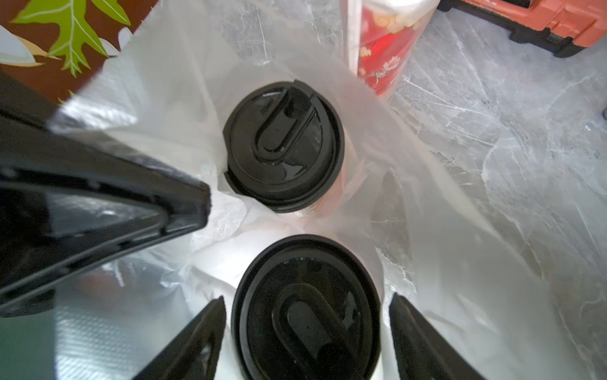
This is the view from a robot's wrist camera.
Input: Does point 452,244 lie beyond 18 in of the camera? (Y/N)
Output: N
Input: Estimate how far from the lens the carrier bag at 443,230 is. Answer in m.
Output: 0.284 m.
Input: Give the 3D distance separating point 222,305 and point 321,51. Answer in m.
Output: It comes to 0.376 m.
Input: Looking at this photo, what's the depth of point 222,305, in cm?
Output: Maybe 9.4 cm.
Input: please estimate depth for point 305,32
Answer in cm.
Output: It's about 36.5 cm away.
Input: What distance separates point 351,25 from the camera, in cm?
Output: 19.6 cm, roughly.
